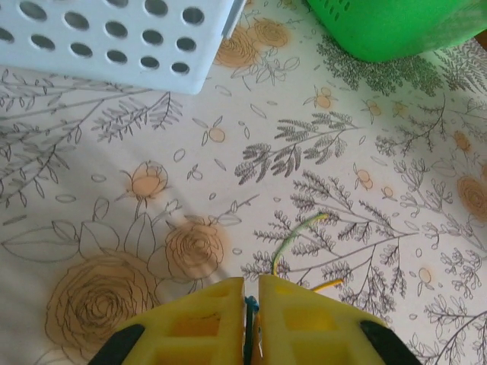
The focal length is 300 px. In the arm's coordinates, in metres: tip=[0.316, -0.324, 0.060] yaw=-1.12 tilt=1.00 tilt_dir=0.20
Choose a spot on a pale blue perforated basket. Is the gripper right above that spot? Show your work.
Pale blue perforated basket: pixel (160, 45)
Going straight down, the gripper lands at: (217, 306)
Gap right in the picture ≈ -0.041 m
Gap up in the picture ≈ 0.104 m
Picture right, in the arm's axes = (cos(yaw), sin(yaw)) = (cos(-1.12), sin(-1.12)) = (0.436, -0.900)
Picture up, in the arm's axes = (-sin(yaw), cos(yaw)) = (0.900, 0.436)
Move = gap right × picture right + gap up × picture up = -0.041 × (0.436, -0.900) + 0.104 × (0.900, 0.436) = (0.076, 0.082) m
New position = tip + move = (0.316, -0.324) + (0.076, 0.082) = (0.392, -0.242) m
Length of the move = √(0.076² + 0.082²) = 0.112 m
Lined up (within 0.02 m)? 0.112 ≥ 0.02, so no
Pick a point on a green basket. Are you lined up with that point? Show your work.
Green basket: pixel (377, 30)
Going straight down, the gripper lands at: (217, 306)
Gap right in the picture ≈ 0.101 m
Gap up in the picture ≈ 0.182 m
Picture right, in the arm's axes = (cos(yaw), sin(yaw)) = (cos(-1.12), sin(-1.12)) = (0.436, -0.900)
Picture up, in the arm's axes = (-sin(yaw), cos(yaw)) = (0.900, 0.436)
Move = gap right × picture right + gap up × picture up = 0.101 × (0.436, -0.900) + 0.182 × (0.900, 0.436) = (0.208, -0.012) m
New position = tip + move = (0.316, -0.324) + (0.208, -0.012) = (0.524, -0.336) m
Length of the move = √(0.208² + (-0.012)²) = 0.208 m
Lined up (within 0.02 m)? 0.208 ≥ 0.02, so no
